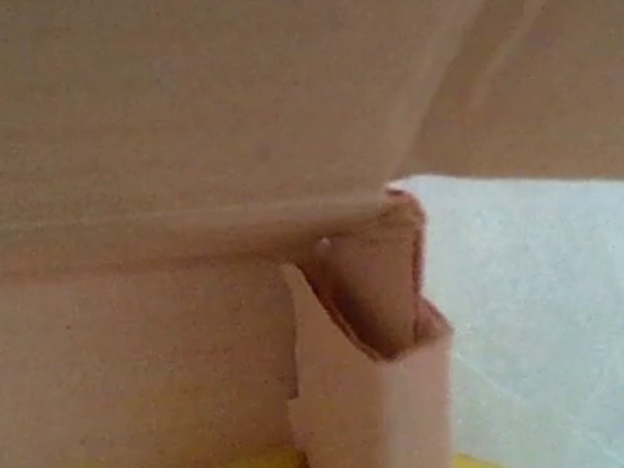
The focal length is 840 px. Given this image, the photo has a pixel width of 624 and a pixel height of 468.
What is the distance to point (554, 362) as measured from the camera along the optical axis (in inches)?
4.15

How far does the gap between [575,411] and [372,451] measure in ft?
0.171

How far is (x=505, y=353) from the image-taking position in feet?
0.341

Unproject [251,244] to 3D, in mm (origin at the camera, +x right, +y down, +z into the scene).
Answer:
(-6, 1, 89)

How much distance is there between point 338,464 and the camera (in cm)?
7.6

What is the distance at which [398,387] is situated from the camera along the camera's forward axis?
0.062 metres

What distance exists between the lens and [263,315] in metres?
0.096

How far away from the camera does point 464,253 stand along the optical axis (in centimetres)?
10.1

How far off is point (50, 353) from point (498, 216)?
54 millimetres

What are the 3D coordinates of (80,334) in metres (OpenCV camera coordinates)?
(-0.025, 0.011, 0.092)

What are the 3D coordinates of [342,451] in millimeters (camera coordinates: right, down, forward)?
(3, 19, 74)

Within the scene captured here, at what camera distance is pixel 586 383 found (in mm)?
107

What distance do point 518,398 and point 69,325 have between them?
0.179ft

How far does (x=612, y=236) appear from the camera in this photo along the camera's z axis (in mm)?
105

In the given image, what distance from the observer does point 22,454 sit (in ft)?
0.305
